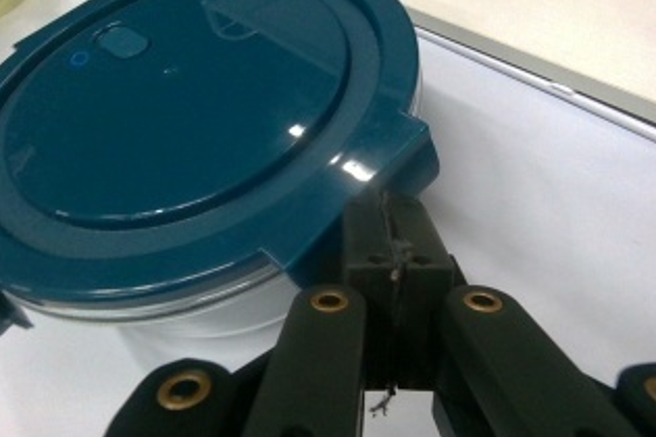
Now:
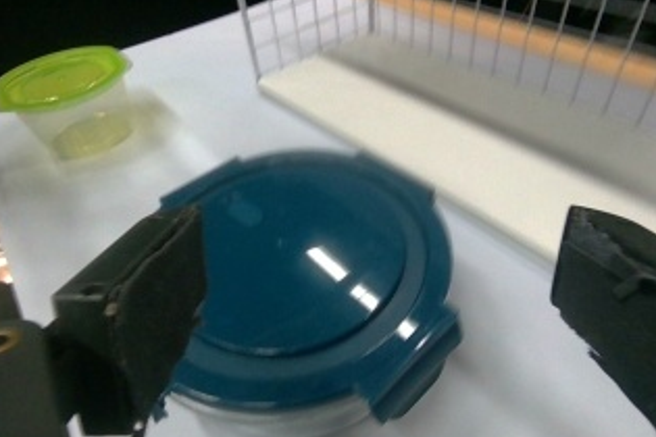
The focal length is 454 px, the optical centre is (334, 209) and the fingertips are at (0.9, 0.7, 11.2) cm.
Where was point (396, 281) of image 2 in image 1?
[336, 97]
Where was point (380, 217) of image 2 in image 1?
[312, 21]
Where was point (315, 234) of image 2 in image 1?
[218, 52]
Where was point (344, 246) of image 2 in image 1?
[260, 62]
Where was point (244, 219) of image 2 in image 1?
[122, 49]
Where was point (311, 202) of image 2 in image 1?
[215, 16]
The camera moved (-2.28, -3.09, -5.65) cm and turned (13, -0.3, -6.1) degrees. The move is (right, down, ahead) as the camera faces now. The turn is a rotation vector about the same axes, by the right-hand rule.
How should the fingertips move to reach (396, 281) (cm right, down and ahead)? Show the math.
In image 1: (336, 97)
Lens distortion: small
Corrected for the turn = (336, 97) rotated by (-13, 0.3, 6.1) degrees = (344, 203)
Shift in y = 203 − 281 = -78 px
Pixels from centre = 203 − 209 = -6 px
Depth = (focal length × move down − pixels from centre × move ahead) / shift = (454 × (-3.09) − (-6) × (-5.65)) / (-78) = (-1402.86 − 33.9) / (-78) = -1436.76 / (-78) = 18.4 cm
Right of the camera = (x − centre x) × depth / focal length = (396 − 334) × 18.4 / 454 = 2.5 cm
Down from the camera = (y − centre y) × depth / focal length = (281 − 209) × 18.4 / 454 = 2.9 cm
From the fingertips = (right, down, depth) − fingertips = (2.5, 2.9, 18.4) − (0.9, 0.7, 11.2) = (1.6, 2.2, 7.2) cm
Is that point where the fingertips would close? no
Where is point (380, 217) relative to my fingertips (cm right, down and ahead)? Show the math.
In image 1: (312, 21)
Lens distortion: small
Corrected for the turn = (312, 21) rotated by (-13, 0.3, 6.1) degrees = (329, 132)
Shift in y = 132 − 217 = -85 px
Pixels from centre = 132 − 209 = -77 px
Depth = (focal length × move down − pixels from centre × move ahead) / shift = (454 × (-3.09) − (-77) × (-5.65)) / (-85) = (-1402.86 − 435.05) / (-85) = -1837.91 / (-85) = 21.6 cm
Right of the camera = (x − centre x) × depth / focal length = (380 − 334) × 21.6 / 454 = 2.2 cm
Down from the camera = (y − centre y) × depth / focal length = (217 − 209) × 21.6 / 454 = 0.4 cm
From the fingertips = (right, down, depth) − fingertips = (2.2, 0.4, 21.6) − (0.9, 0.7, 11.2) = (1.3, -0.3, 10.4) cm
Is that point where the fingertips would close? no
